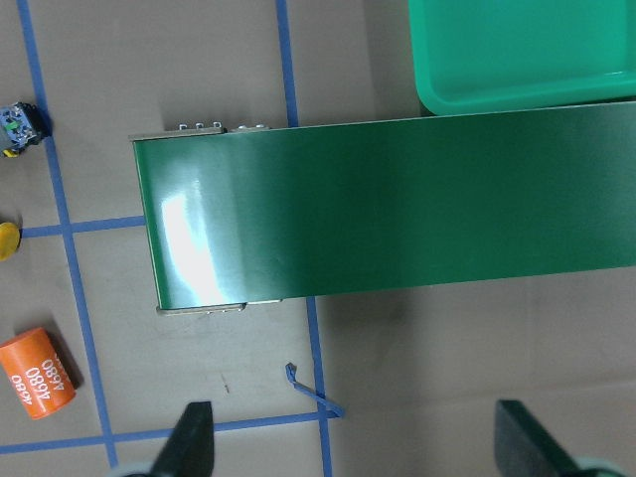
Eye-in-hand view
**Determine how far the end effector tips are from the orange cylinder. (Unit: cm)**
I'd put it at 42.0 centimetres.

